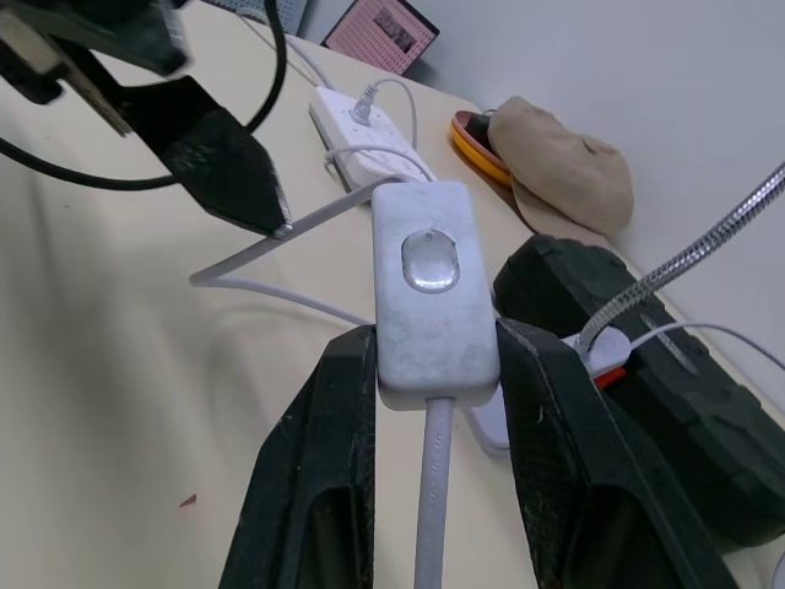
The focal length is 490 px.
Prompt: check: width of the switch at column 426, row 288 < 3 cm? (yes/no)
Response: yes

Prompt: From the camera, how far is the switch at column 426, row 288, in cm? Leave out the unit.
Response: 10.0

